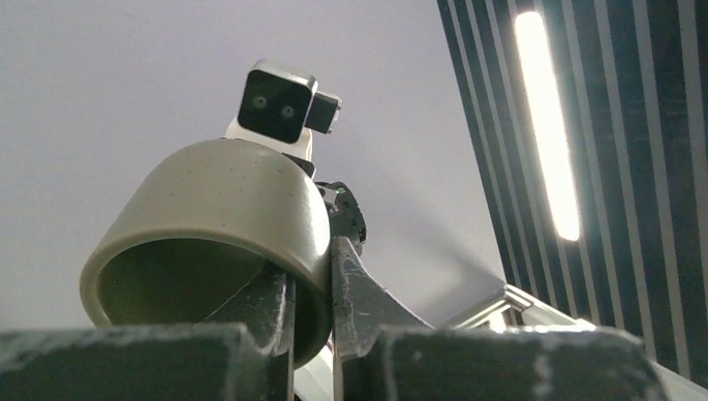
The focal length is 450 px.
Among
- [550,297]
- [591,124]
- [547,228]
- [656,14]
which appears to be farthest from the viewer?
[550,297]

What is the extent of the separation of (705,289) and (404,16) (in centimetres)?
214.2

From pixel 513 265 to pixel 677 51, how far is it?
72.23 inches

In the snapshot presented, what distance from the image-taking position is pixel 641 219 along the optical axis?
2219mm

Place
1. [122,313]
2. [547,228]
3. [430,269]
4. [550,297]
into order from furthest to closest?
[550,297], [547,228], [430,269], [122,313]

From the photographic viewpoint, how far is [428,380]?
32mm

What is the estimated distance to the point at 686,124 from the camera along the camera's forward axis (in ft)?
6.09

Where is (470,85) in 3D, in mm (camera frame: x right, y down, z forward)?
(706, -704, 2739)

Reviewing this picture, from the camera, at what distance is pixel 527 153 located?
2.66 m

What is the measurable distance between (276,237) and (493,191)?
310.4 centimetres

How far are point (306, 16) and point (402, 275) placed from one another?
54.4 cm

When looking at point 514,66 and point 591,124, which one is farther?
point 514,66

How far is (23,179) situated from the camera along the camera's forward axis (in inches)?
24.78

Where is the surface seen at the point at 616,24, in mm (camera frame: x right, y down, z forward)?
(1086, -733, 1886)

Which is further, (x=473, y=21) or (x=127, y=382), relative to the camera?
(x=473, y=21)

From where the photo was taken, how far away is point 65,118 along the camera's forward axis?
0.64m

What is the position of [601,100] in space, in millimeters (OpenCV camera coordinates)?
(1129, -459, 2091)

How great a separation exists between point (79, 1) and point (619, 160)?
7.428 ft

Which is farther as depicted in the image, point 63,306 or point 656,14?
point 656,14

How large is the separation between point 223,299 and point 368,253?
753 millimetres

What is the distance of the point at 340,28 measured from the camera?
2.554 ft

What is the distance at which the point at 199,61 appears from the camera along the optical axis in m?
0.70

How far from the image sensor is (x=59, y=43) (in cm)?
61.3
